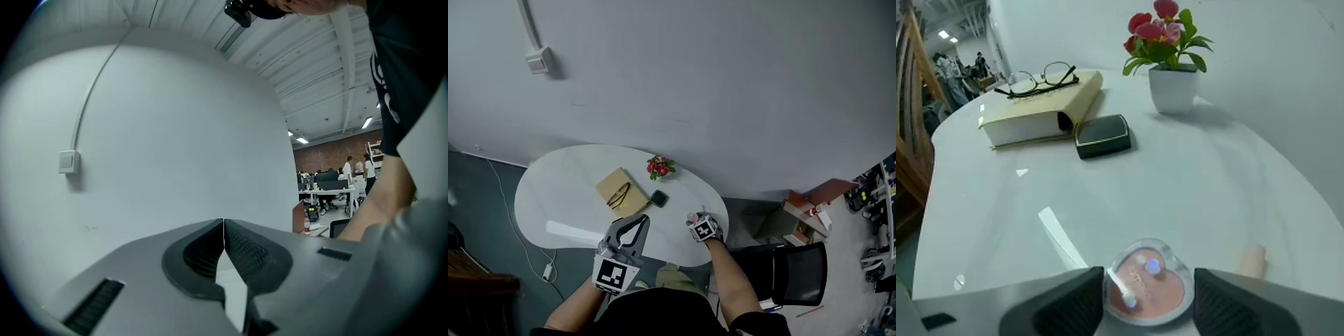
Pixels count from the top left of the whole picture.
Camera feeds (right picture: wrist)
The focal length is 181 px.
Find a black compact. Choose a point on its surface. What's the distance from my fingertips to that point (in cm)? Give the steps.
Where the fingertips would meet: pixel (1135, 264), depth ~ 10.7 cm
Black compact: pixel (1103, 135), depth ~ 21.0 cm
Ahead = object depth - fingertip depth = 21.0 - 10.7 = 10.3 cm
Right of the fingertips ~ -4.3 cm
Down from the fingertips ~ -10.6 cm
Distance = sqrt(ahead**2 + right**2 + down**2) = sqrt(10.3**2 + (-4.3)**2 + (-10.6)**2) = 15.4 cm
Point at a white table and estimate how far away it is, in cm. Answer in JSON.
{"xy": [1242, 168], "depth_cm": 18.8}
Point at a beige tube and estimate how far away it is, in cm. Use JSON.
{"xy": [1251, 261], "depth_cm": 11.1}
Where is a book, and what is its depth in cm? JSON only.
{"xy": [1038, 113], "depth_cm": 21.7}
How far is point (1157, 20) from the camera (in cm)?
19.6
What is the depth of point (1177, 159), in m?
0.203
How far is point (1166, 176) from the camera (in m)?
0.185
